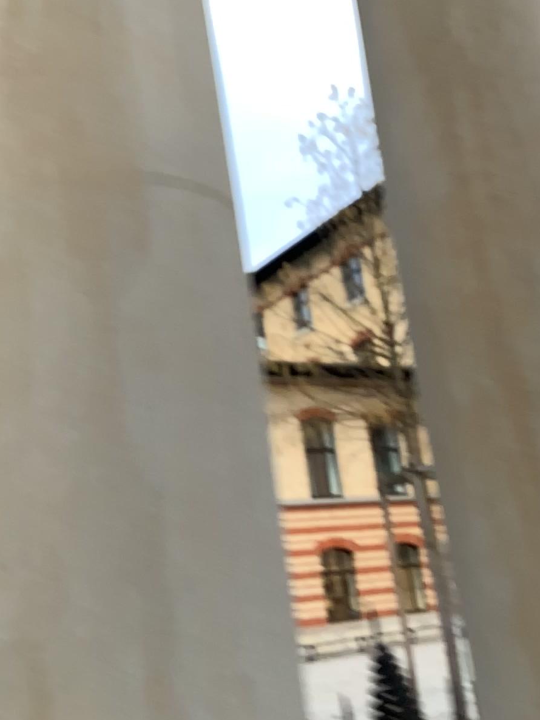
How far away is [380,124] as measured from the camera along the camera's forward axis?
153 centimetres

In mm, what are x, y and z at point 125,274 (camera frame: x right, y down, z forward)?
(-135, -80, 908)

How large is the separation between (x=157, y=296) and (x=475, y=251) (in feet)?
2.01

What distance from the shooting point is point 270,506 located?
953 millimetres

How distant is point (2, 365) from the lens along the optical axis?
2.87 ft

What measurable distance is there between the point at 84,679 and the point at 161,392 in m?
0.25

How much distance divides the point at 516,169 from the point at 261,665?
80cm

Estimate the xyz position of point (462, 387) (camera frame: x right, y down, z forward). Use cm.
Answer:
(27, 4, 137)

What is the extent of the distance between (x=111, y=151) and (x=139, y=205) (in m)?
0.06

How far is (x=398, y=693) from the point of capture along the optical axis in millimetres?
1139

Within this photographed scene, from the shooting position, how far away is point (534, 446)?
1280 mm

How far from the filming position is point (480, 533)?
4.35 feet

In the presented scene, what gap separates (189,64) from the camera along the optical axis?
103 centimetres

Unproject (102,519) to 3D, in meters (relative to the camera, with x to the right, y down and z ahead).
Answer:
(-0.14, 0.13, 0.84)

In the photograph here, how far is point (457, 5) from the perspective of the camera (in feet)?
4.77

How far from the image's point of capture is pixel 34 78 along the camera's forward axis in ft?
3.13
